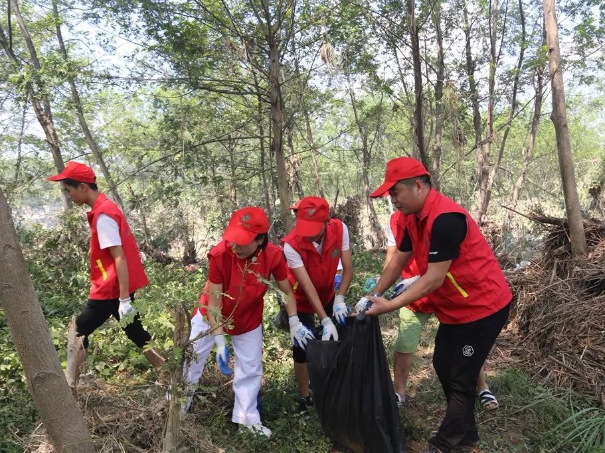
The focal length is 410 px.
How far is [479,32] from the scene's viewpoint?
32.3 ft

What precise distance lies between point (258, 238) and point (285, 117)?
4.64m

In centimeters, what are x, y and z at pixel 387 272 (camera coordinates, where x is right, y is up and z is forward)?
(57, -31, 269)

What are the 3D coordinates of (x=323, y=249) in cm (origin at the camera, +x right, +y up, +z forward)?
(14, -16, 275)

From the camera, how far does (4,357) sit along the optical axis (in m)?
3.44

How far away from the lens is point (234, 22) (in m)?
4.65

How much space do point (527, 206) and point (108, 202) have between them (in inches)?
275

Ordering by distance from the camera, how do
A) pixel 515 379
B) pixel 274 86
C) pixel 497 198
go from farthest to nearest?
pixel 497 198
pixel 274 86
pixel 515 379

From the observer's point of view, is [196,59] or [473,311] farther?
[196,59]

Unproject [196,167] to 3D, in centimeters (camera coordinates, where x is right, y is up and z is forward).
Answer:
(-167, 93, 643)

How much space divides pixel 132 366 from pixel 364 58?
679cm

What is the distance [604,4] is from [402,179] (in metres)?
9.38

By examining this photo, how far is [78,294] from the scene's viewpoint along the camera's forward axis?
5.48 meters

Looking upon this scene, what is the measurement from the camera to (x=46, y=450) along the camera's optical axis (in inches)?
80.5

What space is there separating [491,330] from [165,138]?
5.52 metres

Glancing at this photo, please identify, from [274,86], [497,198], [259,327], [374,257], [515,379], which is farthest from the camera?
[497,198]

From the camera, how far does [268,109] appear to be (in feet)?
22.2

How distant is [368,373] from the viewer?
86.7 inches

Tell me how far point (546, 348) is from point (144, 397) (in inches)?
123

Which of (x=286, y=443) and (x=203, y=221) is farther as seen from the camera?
(x=203, y=221)

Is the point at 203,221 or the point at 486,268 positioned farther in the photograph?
the point at 203,221

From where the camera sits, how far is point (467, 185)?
10.0m

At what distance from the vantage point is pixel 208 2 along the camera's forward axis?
5270 mm
